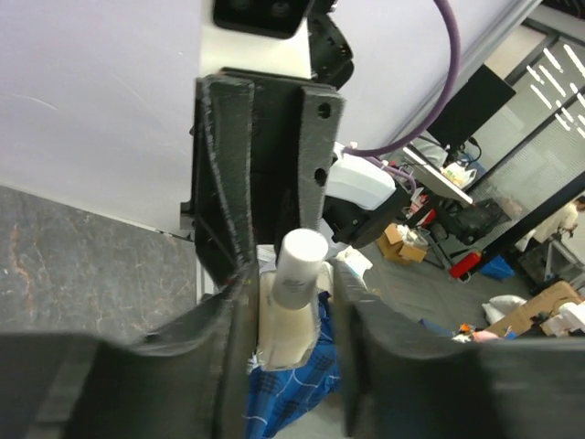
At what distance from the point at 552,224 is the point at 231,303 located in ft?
16.446

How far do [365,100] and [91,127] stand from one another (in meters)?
0.546

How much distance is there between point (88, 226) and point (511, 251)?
5.062 m

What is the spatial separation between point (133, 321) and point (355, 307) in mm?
635

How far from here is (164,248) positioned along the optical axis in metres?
0.789

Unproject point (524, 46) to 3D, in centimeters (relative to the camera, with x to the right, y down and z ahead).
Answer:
(269.3, -207.7, 421.5)

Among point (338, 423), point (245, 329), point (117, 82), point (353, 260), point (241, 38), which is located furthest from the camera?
point (353, 260)

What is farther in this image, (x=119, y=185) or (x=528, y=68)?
(x=528, y=68)

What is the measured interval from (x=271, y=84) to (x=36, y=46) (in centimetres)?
60.2

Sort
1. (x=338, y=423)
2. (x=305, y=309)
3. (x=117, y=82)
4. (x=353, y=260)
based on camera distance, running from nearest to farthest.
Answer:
(x=305, y=309) < (x=117, y=82) < (x=338, y=423) < (x=353, y=260)

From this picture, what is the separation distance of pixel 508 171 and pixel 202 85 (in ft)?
15.901

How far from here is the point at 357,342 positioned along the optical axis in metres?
0.083

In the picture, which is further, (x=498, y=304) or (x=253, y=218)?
(x=498, y=304)

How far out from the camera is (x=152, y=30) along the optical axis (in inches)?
23.24

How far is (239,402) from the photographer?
0.325 feet

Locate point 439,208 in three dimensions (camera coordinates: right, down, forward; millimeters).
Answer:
(1624, -136, 4107)

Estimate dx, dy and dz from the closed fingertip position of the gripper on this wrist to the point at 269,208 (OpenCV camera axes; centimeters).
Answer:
(-1.5, -2.6, 6.4)

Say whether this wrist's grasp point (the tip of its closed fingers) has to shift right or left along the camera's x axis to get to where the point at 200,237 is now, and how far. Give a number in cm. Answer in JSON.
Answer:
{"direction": "left", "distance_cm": 5.3}

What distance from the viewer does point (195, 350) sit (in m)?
0.063

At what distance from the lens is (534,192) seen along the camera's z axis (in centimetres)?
406.2

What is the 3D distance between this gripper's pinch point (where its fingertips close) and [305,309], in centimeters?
1.9

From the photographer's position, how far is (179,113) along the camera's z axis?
0.694 metres

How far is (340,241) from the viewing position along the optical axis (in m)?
0.554

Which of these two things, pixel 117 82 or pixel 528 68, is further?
pixel 528 68

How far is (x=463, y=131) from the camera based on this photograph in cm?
93.5

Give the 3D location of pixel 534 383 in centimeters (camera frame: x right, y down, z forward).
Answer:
(2.1, 1.5, 3.2)

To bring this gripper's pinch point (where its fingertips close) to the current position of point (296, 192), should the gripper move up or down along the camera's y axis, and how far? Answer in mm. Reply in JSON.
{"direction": "up", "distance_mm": 33}
